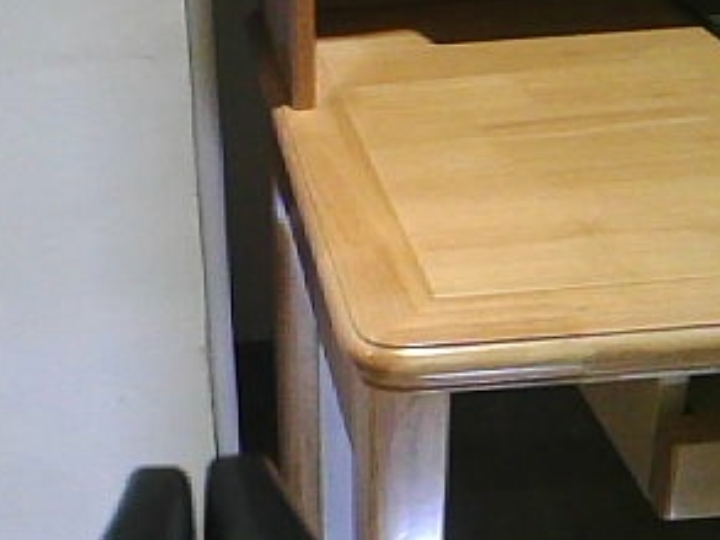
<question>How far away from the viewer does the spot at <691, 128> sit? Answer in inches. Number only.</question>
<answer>29.7</answer>
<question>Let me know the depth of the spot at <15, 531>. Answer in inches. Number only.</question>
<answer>35.9</answer>
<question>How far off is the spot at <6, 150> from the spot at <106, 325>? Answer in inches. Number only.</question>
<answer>5.8</answer>
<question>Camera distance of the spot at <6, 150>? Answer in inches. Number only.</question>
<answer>30.2</answer>
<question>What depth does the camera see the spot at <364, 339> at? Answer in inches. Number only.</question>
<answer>21.7</answer>
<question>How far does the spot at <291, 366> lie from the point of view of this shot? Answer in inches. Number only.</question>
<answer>33.5</answer>
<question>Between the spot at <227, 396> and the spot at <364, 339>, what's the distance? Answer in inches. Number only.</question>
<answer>14.1</answer>
